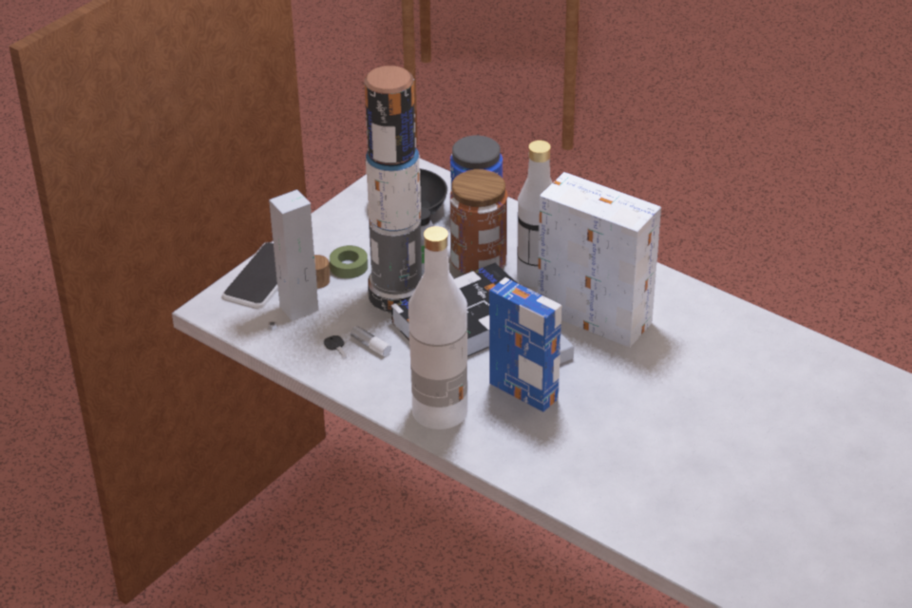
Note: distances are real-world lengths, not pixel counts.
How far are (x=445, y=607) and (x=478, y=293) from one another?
838 mm

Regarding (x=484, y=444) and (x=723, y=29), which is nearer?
(x=484, y=444)

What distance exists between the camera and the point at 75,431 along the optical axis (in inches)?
139.40

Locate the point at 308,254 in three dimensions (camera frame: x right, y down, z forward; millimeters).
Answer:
(-209, -71, 2506)

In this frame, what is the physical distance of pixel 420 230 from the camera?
8.258 feet

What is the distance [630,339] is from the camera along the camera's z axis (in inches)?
98.28

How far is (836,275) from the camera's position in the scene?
3902 millimetres

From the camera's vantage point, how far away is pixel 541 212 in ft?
8.062

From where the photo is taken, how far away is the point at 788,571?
7.142ft

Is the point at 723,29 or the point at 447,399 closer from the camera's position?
the point at 447,399

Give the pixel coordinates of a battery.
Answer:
(370, 341)

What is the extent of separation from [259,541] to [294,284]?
921 mm

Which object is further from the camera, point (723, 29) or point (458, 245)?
point (723, 29)

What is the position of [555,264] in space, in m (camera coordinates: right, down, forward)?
(0.140, -0.056, 2.499)

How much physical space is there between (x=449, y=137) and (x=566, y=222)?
1.930m

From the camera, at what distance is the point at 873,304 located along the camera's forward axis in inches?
150.46

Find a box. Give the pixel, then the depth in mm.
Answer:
[294,255], 2493 mm

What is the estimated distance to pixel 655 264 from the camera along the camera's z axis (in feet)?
8.120

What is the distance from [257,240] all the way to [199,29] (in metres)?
0.465
